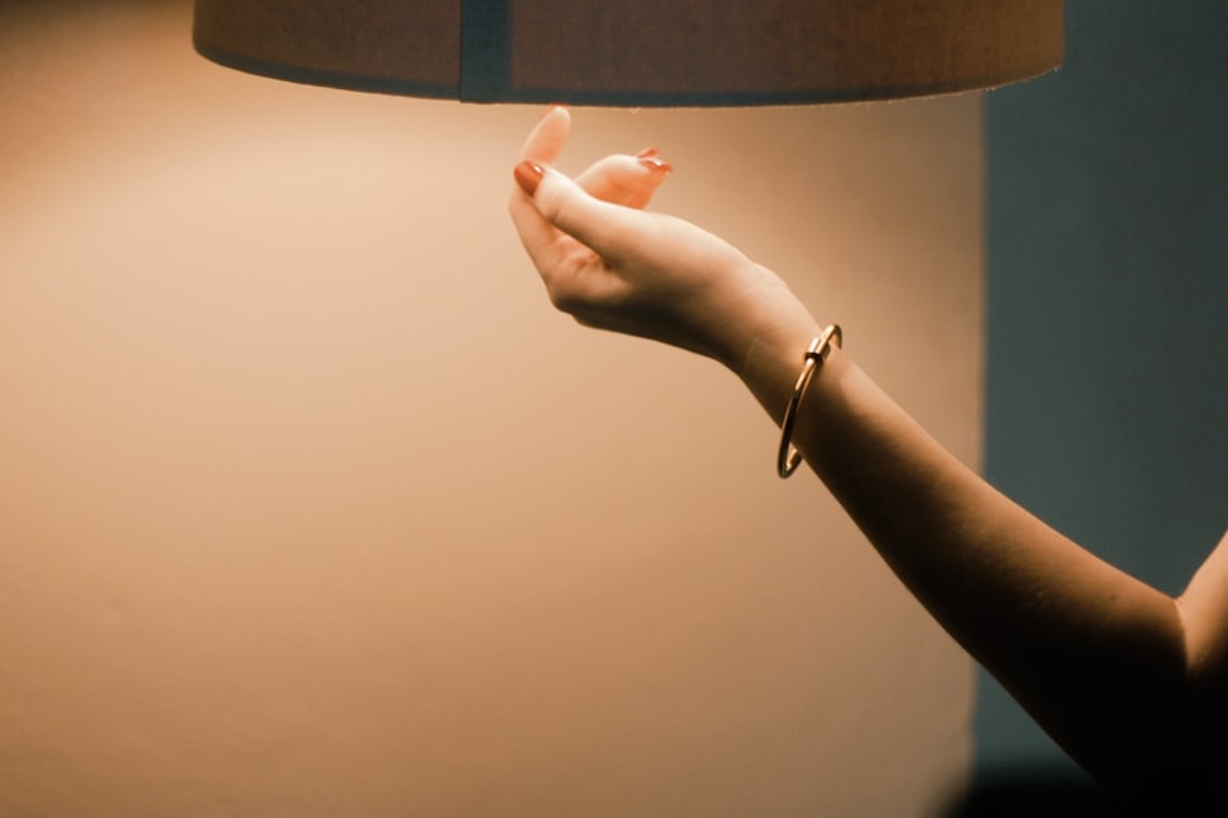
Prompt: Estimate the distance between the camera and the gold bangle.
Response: That's 0.779m.

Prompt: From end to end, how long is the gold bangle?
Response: It measures roughly 0.064m.

